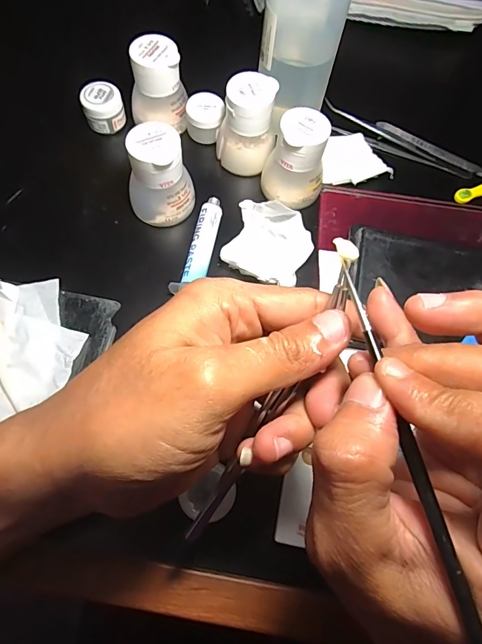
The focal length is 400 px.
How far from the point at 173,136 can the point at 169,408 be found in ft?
0.71

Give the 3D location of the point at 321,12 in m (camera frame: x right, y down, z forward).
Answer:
(0.058, -0.222, 0.287)

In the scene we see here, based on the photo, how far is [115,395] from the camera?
5.20 inches

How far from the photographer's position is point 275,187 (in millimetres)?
327

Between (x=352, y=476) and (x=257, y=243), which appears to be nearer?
(x=352, y=476)

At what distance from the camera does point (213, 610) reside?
22.3 cm

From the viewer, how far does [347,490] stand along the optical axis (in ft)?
0.37

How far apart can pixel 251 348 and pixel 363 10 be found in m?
0.45

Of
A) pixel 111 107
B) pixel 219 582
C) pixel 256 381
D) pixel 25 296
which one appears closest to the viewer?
pixel 256 381

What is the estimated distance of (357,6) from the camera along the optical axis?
0.42m

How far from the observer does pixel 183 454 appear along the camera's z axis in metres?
0.13

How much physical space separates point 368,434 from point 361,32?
0.53m

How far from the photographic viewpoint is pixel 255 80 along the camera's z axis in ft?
0.97

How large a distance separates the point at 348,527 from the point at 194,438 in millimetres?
53

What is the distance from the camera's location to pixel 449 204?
0.34 metres

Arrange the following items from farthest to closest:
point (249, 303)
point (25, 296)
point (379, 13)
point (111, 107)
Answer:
point (379, 13) > point (111, 107) > point (25, 296) > point (249, 303)

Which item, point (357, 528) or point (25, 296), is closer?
point (357, 528)

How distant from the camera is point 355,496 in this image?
0.11 metres

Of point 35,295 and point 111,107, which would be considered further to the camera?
point 111,107

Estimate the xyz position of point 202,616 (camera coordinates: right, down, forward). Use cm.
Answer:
(-2.2, 16.3, 22.2)

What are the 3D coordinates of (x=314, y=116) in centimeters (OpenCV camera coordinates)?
(5.3, -14.9, 28.9)

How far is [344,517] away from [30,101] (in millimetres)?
570

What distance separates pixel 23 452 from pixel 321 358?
11.0 centimetres
